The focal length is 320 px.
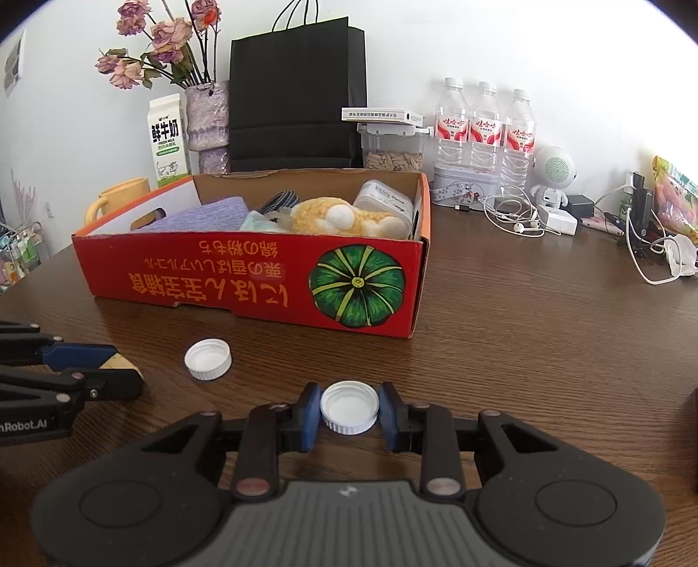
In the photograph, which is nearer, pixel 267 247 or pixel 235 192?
pixel 267 247

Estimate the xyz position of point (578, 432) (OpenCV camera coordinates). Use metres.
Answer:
(0.133, 0.068, 0.145)

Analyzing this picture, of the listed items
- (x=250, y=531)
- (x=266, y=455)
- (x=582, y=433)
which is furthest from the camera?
(x=582, y=433)

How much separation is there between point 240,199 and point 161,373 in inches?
9.29

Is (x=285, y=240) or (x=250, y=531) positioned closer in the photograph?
(x=250, y=531)

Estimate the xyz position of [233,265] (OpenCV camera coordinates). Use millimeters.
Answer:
(-78, -33, 205)

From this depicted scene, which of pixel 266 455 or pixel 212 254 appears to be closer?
pixel 266 455

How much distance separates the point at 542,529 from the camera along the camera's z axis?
0.128 feet

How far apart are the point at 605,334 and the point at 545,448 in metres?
0.227

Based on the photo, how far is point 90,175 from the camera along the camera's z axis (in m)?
0.830

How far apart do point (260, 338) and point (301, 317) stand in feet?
0.104

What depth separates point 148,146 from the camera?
2.328 ft

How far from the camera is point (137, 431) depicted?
0.147 meters

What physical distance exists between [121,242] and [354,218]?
0.627ft

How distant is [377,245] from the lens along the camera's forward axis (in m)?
0.178

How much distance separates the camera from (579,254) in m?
0.357

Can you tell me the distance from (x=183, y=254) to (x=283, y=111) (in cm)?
42.9

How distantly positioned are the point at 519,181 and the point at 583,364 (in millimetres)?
436

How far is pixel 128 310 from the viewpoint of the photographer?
246 millimetres

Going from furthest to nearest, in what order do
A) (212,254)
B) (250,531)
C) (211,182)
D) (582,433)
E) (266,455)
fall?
1. (211,182)
2. (212,254)
3. (582,433)
4. (266,455)
5. (250,531)

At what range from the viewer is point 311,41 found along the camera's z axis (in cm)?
40.4

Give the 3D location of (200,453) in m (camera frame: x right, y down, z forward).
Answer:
(-0.035, 0.032, 0.065)

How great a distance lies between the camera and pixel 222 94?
501mm
